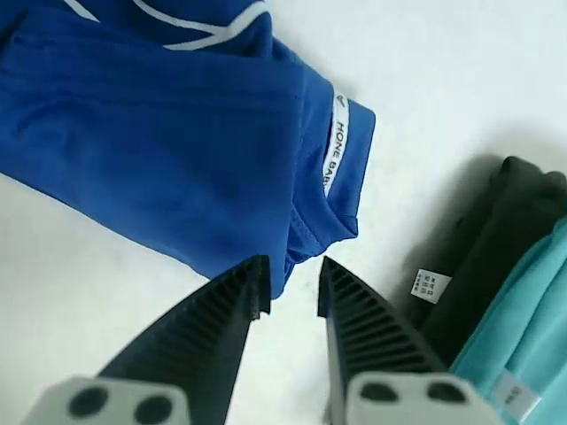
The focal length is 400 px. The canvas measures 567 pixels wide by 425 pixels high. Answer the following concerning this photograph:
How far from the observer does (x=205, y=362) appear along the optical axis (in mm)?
86

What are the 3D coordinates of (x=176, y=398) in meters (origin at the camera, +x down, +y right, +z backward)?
(0.033, -0.020, -0.071)

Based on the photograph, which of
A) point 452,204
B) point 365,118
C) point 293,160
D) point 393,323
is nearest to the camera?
point 393,323

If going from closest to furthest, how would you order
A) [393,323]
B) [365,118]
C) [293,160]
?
[393,323] < [293,160] < [365,118]

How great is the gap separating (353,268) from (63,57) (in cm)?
15.3

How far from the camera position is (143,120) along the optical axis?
0.472 ft

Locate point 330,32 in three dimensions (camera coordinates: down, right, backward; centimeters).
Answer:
(-8.1, 1.8, -17.9)

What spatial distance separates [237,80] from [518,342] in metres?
0.152

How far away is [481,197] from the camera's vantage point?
8.12 inches

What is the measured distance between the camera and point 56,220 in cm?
17.4

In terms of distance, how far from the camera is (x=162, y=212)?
151 millimetres

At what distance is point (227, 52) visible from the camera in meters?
0.146

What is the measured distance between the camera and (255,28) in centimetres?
14.3

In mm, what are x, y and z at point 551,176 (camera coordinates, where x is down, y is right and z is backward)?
(-17, 122, -188)

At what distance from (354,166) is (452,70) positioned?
74mm

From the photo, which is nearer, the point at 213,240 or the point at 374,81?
the point at 213,240

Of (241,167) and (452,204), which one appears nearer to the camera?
(241,167)

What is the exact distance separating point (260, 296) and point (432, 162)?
12.1 centimetres

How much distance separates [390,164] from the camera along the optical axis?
0.197 meters

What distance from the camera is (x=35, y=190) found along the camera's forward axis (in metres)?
0.170

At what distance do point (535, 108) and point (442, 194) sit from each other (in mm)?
65

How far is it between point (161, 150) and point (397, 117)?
0.112 meters

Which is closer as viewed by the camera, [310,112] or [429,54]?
[310,112]
